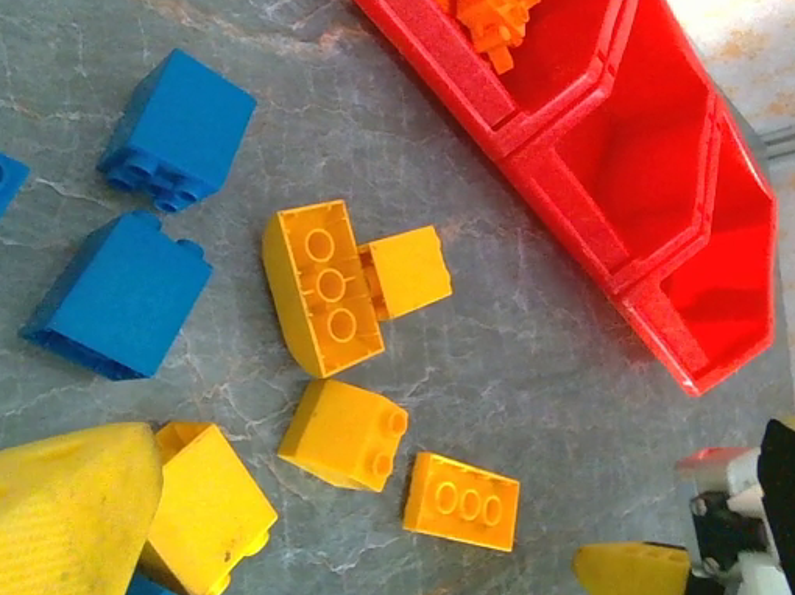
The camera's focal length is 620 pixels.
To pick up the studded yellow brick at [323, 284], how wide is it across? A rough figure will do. 4 cm
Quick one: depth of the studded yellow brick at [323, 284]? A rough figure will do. 24 cm
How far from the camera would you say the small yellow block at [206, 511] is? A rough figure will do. 18 cm
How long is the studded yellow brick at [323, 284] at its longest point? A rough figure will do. 6 cm
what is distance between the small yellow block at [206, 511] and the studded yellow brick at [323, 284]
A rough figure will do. 9 cm
